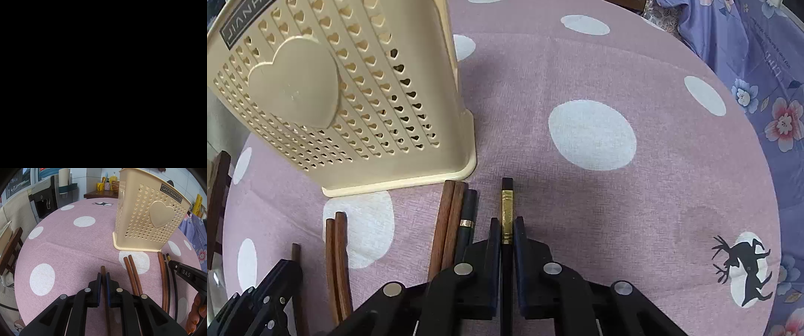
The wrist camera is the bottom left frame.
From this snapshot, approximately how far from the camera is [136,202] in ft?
0.269

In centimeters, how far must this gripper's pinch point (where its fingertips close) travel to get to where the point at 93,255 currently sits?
4.5

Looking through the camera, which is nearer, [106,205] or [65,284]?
[65,284]

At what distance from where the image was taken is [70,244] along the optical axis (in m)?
0.166

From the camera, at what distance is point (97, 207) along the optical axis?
0.311 metres

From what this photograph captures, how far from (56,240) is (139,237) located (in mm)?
191

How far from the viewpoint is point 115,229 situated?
0.177 meters

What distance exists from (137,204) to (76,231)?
0.534ft

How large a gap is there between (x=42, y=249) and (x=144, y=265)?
9.46 inches

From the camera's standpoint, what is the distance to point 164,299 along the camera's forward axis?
99 mm

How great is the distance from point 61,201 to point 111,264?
70.8 cm

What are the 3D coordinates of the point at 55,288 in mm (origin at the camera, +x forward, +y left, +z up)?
(108, 81, -56)

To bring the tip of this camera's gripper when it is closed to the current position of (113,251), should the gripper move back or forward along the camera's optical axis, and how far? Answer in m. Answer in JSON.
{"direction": "forward", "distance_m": 0.031}

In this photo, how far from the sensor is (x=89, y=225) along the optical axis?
0.699ft

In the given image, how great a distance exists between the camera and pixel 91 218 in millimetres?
238

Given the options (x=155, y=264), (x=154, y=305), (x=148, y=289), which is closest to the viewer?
(x=154, y=305)

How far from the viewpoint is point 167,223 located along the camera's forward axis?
100 millimetres

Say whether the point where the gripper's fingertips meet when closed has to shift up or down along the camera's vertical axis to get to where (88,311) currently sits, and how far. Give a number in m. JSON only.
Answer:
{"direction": "down", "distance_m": 0.048}

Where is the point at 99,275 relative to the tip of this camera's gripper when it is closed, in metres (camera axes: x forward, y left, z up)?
(-0.024, 0.005, 0.006)

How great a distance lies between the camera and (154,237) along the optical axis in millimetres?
134

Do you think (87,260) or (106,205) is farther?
(106,205)

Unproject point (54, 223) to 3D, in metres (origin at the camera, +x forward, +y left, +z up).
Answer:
(0.223, 0.173, 0.111)

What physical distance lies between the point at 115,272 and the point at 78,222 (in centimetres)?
18.9

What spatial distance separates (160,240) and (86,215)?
242 millimetres

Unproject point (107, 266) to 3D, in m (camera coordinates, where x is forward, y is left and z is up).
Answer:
(0.141, -0.006, -0.021)

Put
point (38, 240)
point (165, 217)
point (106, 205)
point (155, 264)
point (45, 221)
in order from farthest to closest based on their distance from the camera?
point (106, 205)
point (45, 221)
point (38, 240)
point (155, 264)
point (165, 217)

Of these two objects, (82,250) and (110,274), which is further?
(82,250)
